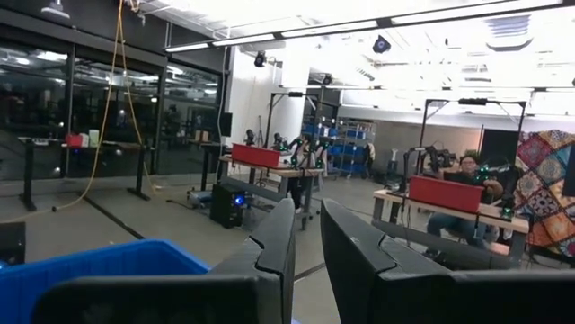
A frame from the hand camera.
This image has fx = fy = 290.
Depth estimate for the spot at pixel (372, 130), please.
Answer:
5.77 meters.
Checking: how far is the spot at pixel (261, 246) from my camera right now?
Answer:
0.07 meters.
Camera distance of the spot at pixel (344, 121)?
Answer:
5.96 meters.
Say whether the spot at pixel (243, 189) is located less than 5.4 meters from the camera that shot this. Return a boolean.
Answer:
True
Find the distance between the spot at pixel (459, 202) and the camera.
Answer:
2.56 meters.
what depth is the spot at pixel (74, 243) at
Answer:
2.85 meters.
What is the depth value of the spot at pixel (276, 167)?
Answer:
3.66 meters.
